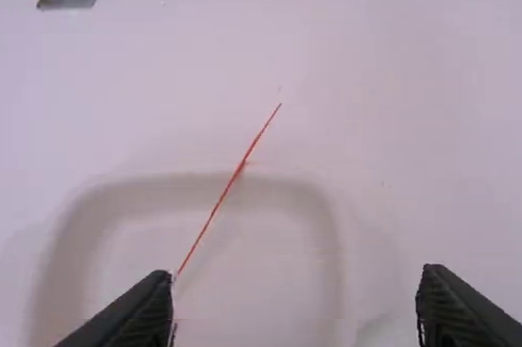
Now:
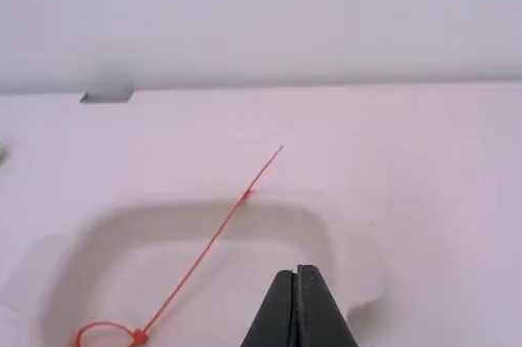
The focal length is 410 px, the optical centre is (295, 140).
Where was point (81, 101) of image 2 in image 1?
[38, 5]
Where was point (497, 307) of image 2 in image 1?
[512, 289]
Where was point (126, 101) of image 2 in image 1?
[92, 6]
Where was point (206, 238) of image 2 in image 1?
[204, 210]
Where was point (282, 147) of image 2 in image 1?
[281, 77]
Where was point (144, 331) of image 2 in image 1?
hidden
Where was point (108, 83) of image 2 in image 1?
out of view
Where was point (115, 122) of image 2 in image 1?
[84, 42]
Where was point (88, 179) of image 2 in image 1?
[63, 127]
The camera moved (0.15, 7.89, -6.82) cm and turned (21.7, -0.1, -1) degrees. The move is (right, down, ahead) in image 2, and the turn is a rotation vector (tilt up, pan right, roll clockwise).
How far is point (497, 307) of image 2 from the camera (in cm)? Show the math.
In image 1: (512, 289)
Lens distortion: small
Without the rotation = (512, 289) rotated by (-21.7, 0.1, 1) degrees = (565, 511)
Parallax in y = 511 - 307 = 204 px
Pixels from centre = 511 - 140 = 371 px
Depth = (focal length × move down - pixels from centre × move ahead) / parallax = (410 × 7.89 - 371 × (-6.82)) / 204 = (3234.9 - (-2530.22)) / 204 = 5765.12 / 204 = 28.3 cm
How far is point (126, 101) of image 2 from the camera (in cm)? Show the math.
In image 1: (92, 6)
Lens distortion: small
Without the rotation = (92, 6) rotated by (-21.7, 0.1, 1) degrees = (104, 163)
Parallax in y = 163 - 101 = 62 px
Pixels from centre = 163 - 140 = 23 px
Depth = (focal length × move down - pixels from centre × move ahead) / parallax = (410 × 7.89 - 23 × (-6.82)) / 62 = (3234.9 - (-156.86)) / 62 = 3391.76 / 62 = 54.7 cm
